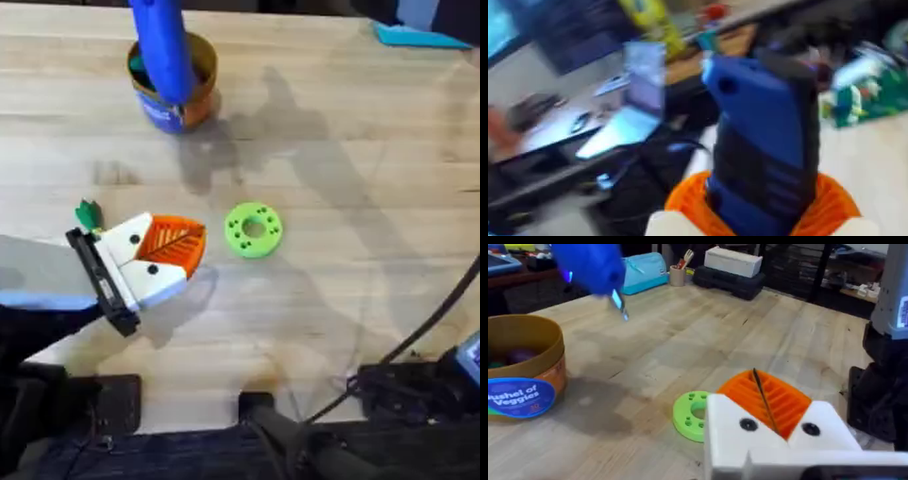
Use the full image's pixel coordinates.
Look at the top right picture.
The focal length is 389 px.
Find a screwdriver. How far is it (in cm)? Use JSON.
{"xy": [766, 139], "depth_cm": 13.7}
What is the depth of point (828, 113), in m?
0.802
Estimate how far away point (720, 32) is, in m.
2.053
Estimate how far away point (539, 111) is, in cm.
219.7
